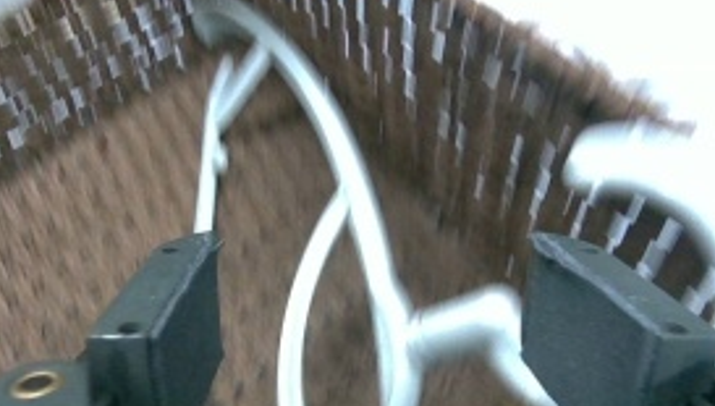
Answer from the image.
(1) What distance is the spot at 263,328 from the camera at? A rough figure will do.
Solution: ~9 inches
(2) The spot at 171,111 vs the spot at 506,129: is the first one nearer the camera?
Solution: no
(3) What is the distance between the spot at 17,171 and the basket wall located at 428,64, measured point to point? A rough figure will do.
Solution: ~9 inches
